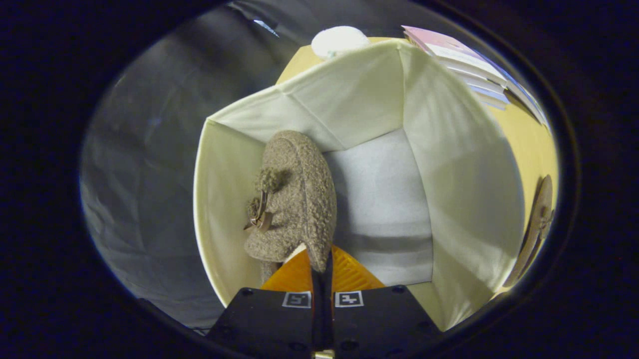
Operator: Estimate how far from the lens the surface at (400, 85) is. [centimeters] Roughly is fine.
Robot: 10 centimeters
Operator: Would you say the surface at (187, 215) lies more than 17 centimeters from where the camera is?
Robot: yes
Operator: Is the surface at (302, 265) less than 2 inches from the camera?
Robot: no
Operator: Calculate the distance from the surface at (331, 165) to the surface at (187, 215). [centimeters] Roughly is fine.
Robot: 41 centimeters
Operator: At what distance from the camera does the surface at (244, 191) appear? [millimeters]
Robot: 156 millimeters
